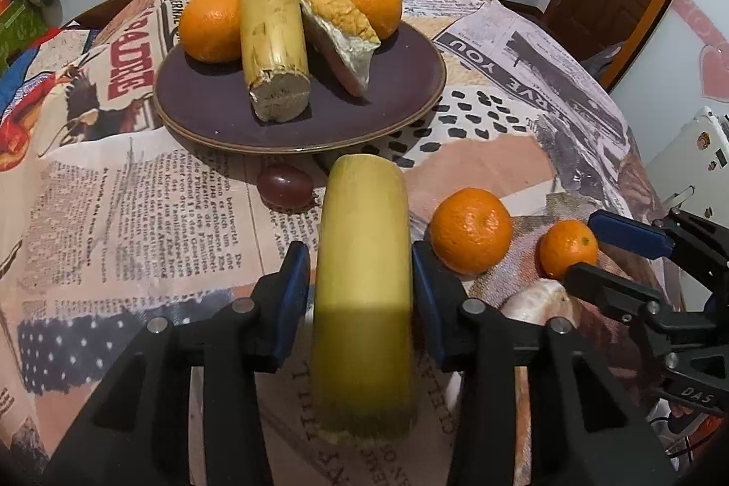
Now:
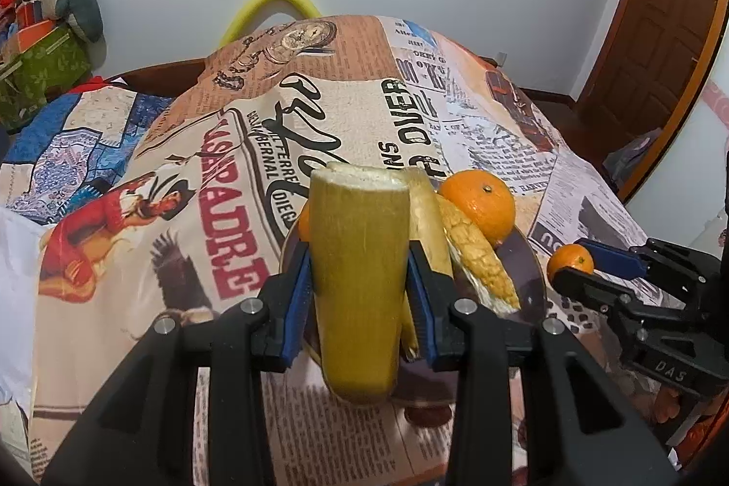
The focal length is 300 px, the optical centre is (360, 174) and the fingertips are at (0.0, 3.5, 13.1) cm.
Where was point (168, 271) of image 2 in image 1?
[76, 96]
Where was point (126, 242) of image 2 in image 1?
[53, 95]
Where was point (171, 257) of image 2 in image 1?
[81, 86]
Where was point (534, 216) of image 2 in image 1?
[443, 28]
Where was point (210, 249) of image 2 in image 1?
[113, 74]
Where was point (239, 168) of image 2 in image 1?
[150, 19]
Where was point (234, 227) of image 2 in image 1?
[137, 58]
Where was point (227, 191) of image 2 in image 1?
[136, 34]
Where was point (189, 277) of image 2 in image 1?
[90, 95]
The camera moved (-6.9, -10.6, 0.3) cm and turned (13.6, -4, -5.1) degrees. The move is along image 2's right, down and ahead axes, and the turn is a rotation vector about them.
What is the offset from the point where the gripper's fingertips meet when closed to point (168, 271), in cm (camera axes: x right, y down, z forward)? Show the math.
Same point in image 1: (76, 96)
Lens distortion: too large to triangulate
Depth by eye ≈ 16.4 cm
Right of the camera ≈ -13.0 cm
Down from the camera ≈ 6.6 cm
From the fingertips = (right, down, depth) - fingertips = (-13.0, 6.6, 16.4) - (0.0, 3.5, 13.1) = (-13.0, 3.1, 3.3) cm
If I closed now, would that point be between the fingertips? no
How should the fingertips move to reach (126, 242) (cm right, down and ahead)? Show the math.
Same point in image 1: (53, 95)
Lens distortion: too large to triangulate
Depth by eye ≈ 17.2 cm
Right of the camera ≈ -17.9 cm
Down from the camera ≈ 5.2 cm
From the fingertips = (right, down, depth) - fingertips = (-17.9, 5.2, 17.2) - (0.0, 3.5, 13.1) = (-17.9, 1.7, 4.1) cm
If I closed now, would that point be between the fingertips? no
